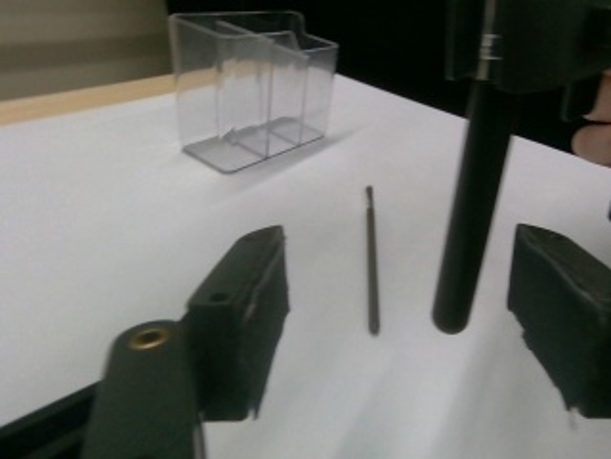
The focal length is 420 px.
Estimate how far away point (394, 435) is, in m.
0.172
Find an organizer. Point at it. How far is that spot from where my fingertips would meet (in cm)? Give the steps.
Where the fingertips would meet: at (394, 257), depth ≈ 11.4 cm
Organizer: at (252, 67), depth ≈ 28.8 cm
Ahead = object depth − fingertip depth = 28.8 − 11.4 = 17.4 cm
Right of the fingertips ≈ -8.4 cm
Down from the fingertips ≈ -12.1 cm
Straight-line distance = √(ahead² + right² + down²) = √(17.4² + (-8.4)² + (-12.1)²) = 22.8 cm
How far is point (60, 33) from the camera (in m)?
1.284
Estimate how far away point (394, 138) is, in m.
0.432
